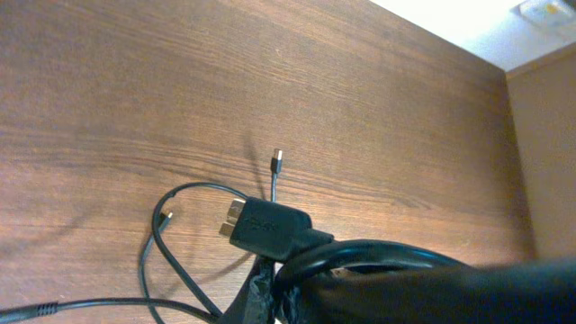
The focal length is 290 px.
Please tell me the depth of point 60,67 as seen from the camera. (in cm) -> 32
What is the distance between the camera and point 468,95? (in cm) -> 71
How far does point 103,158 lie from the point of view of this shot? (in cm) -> 33
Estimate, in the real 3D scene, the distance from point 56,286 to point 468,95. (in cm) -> 84
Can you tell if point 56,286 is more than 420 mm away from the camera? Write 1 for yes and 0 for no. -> 0
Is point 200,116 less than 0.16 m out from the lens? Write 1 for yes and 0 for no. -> 0
